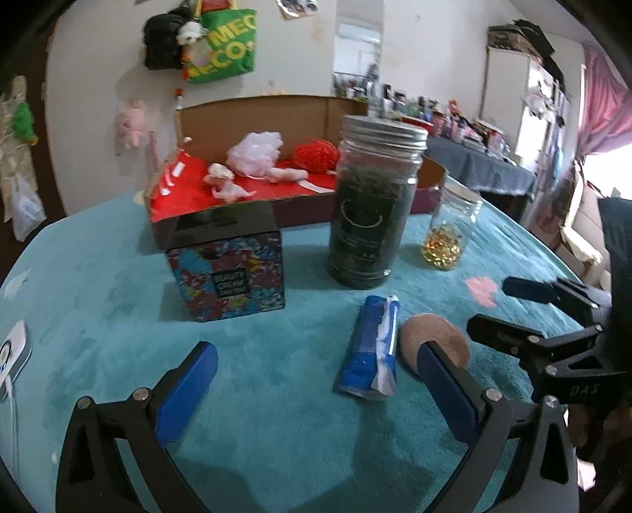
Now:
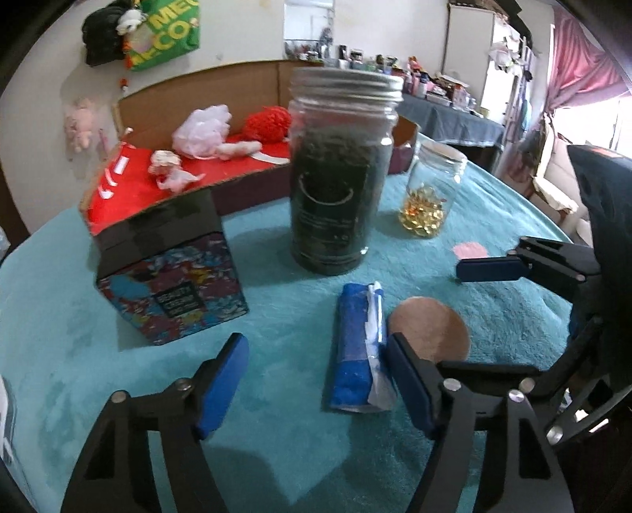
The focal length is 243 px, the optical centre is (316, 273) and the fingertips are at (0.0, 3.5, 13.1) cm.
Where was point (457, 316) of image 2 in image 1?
[460, 334]
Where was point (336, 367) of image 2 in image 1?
[350, 357]
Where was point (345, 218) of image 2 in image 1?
[374, 239]
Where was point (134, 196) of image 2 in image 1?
[189, 199]
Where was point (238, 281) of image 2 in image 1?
[282, 277]
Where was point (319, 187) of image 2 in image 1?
[356, 212]
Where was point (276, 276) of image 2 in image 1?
[310, 283]
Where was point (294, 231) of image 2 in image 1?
[331, 247]
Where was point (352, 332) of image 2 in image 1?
[367, 331]
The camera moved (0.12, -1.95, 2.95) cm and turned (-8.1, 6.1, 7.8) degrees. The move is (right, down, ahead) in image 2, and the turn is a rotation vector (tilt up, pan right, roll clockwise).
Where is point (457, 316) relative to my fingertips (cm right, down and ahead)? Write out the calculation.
Same point in image 1: (460, 334)
Lens distortion: large, but it has little effect on this depth
With the camera's turn undone = (460, 334) rotated by (8.1, -6.1, -7.8) degrees = (429, 279)
Parallax in y = 279 − 316 = -37 px
Pixels from centre = 279 − 273 = 6 px
Depth = (focal length × move down − pixels from centre × move ahead) / parallax = (243 × (-1.95) − 6 × 2.95) / (-37) = (-473.85 − 17.7) / (-37) = -491.55 / (-37) = 13.3 cm
Right of the camera ≈ 8.9 cm
Down from the camera ≈ 2.7 cm
Offset = (right, down, depth) − fingertips = (8.9, 2.7, 13.3) − (0.0, 3.5, 13.1) = (8.9, -0.8, 0.2) cm
If I closed now, would that point be between the fingertips? no
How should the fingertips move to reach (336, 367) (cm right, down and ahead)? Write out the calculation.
Same point in image 1: (350, 357)
Lens distortion: small
With the camera's turn undone = (350, 357) rotated by (8.1, -6.1, -7.8) degrees = (331, 316)
Parallax in y = 316 − 367 = -51 px
Pixels from centre = 316 − 273 = 43 px
Depth = (focal length × move down − pixels from centre × move ahead) / parallax = (243 × (-1.95) − 43 × 2.95) / (-51) = (-473.85 − 126.85) / (-51) = -600.7 / (-51) = 11.8 cm
Right of the camera ≈ 1.0 cm
Down from the camera ≈ 4.8 cm
Offset = (right, down, depth) − fingertips = (1.0, 4.8, 11.8) − (0.0, 3.5, 13.1) = (1.0, 1.3, -1.3) cm
If I closed now, would that point be between the fingertips? yes
